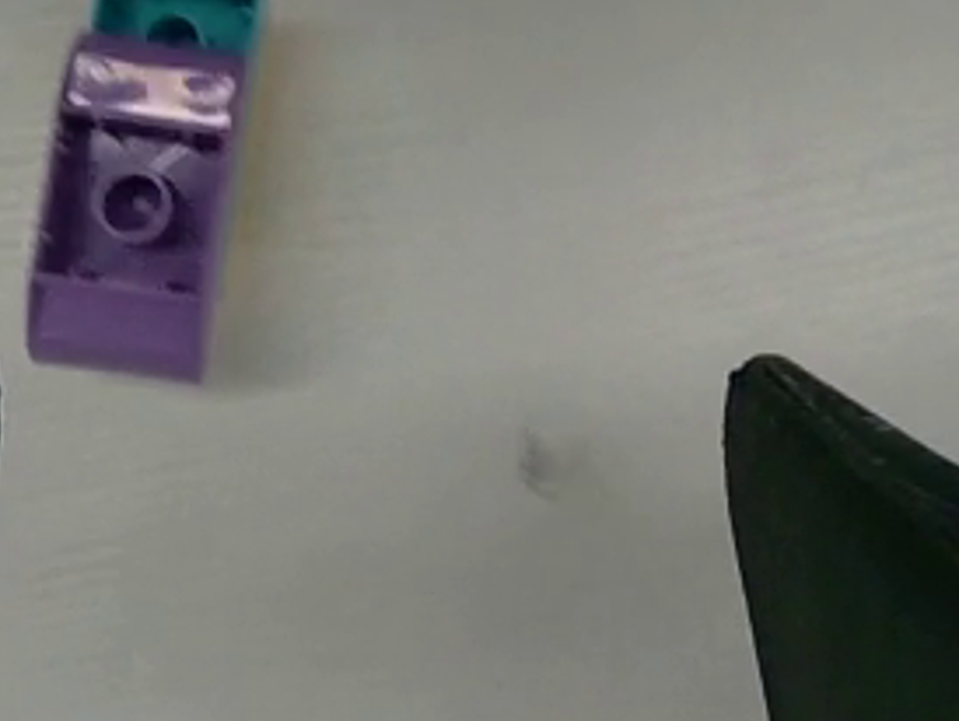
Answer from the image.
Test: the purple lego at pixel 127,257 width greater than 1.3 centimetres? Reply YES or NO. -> YES
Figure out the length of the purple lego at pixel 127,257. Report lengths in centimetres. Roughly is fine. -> 6
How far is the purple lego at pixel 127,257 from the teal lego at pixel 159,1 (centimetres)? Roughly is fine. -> 5
